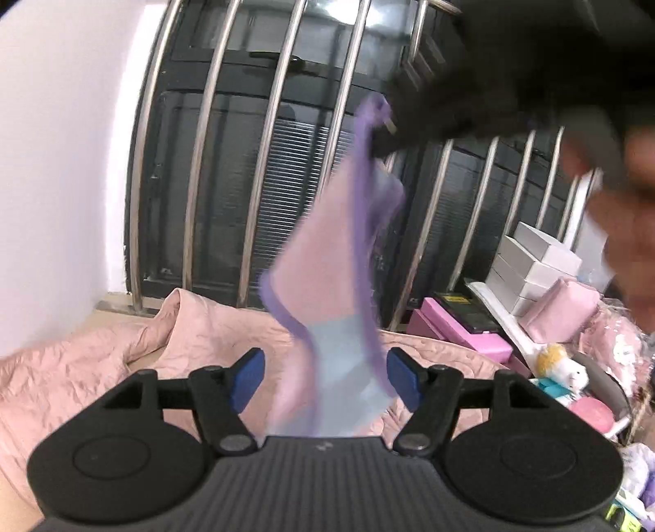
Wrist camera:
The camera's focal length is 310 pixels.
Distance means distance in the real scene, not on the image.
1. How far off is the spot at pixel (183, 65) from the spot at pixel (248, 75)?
about 162 millimeters
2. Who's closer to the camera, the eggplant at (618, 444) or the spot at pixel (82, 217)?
I can't tell, because I don't see any eggplant.
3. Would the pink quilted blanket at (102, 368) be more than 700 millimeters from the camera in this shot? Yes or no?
no
